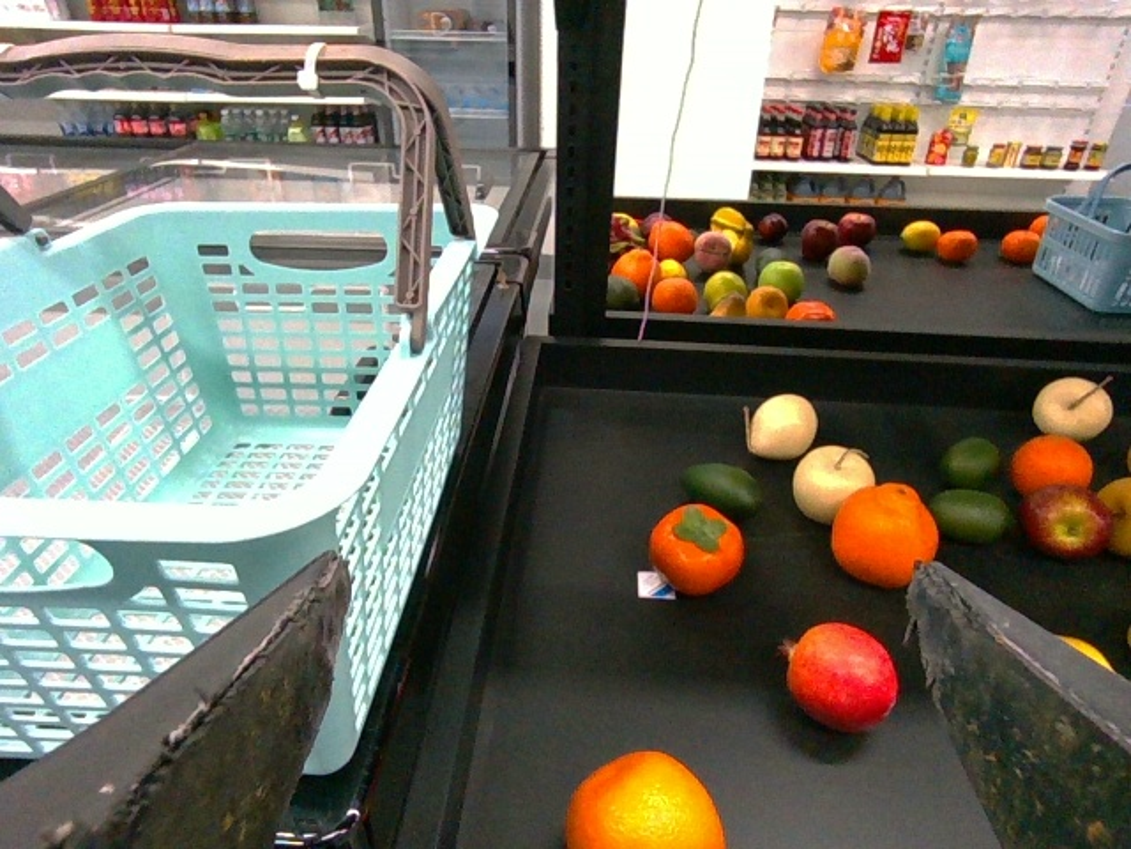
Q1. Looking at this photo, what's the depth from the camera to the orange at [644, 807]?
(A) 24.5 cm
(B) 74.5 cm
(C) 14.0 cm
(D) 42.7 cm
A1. (D)

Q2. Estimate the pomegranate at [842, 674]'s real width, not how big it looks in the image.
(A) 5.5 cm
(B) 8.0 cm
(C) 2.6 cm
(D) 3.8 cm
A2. (B)

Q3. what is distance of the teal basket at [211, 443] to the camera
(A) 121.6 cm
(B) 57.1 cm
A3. (B)

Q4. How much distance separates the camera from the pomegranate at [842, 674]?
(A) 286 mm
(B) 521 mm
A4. (B)

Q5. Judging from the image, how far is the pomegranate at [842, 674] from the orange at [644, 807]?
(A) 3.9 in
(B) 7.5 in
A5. (B)

